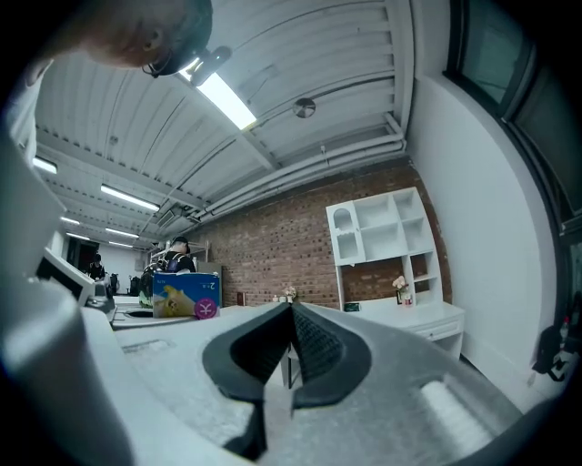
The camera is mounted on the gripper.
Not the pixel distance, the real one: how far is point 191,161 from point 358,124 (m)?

2.484 m.

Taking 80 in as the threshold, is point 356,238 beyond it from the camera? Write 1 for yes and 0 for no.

0

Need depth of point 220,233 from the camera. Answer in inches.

107.0 in.

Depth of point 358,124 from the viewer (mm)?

1458 mm.

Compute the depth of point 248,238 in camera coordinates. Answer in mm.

2339 mm.

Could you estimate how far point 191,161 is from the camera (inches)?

66.5 in.

